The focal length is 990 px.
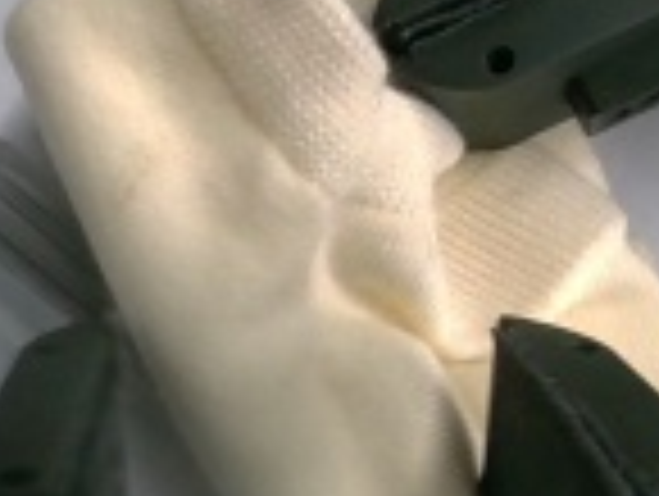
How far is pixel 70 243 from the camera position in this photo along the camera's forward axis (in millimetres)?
118

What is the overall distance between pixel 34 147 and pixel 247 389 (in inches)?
1.87

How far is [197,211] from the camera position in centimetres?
9.1

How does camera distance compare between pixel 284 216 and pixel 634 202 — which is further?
pixel 634 202

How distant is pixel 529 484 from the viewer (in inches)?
3.26

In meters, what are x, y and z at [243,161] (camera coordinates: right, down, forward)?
(-0.008, -0.008, 0.092)

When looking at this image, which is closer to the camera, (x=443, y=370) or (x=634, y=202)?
(x=443, y=370)

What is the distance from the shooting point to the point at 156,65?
9.1 centimetres

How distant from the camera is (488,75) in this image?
11.1 cm

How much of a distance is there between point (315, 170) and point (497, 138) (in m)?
0.027

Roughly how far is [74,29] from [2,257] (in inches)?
1.32

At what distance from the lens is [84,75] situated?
9.0 cm

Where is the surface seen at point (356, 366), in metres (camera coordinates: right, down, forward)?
(0.002, 0.011, 0.093)

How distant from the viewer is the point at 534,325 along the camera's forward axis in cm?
9.2

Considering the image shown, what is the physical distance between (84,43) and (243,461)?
0.137 ft

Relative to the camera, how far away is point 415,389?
93mm

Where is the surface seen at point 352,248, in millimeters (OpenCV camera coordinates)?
(2, 0, 94)

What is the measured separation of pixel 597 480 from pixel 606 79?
0.191 ft

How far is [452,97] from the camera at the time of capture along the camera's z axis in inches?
4.26
